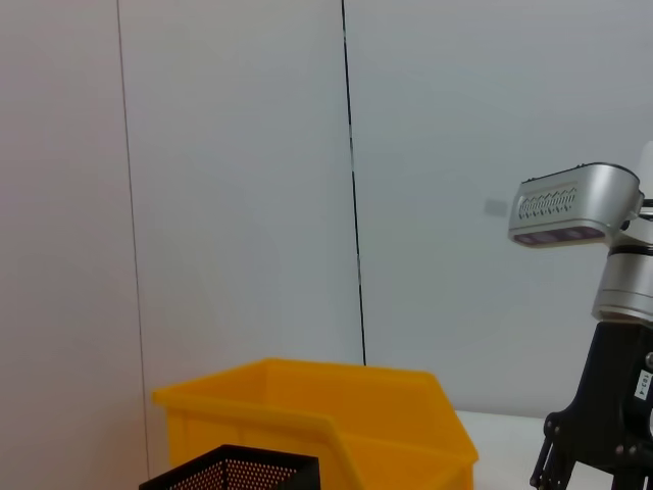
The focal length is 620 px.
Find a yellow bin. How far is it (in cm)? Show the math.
Pixel: (384, 429)
Edges: (168, 414), (467, 437)
Size in pixels = √((467 − 168)² + (437 − 414)²) = 300 px
True size ≈ 23.3 cm
Depth = focal length × true size / size in pixels = 620 × 23.3 / 300 = 48.2 cm
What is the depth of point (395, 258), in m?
0.858
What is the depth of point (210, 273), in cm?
63.3
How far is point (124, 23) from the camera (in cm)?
56.2
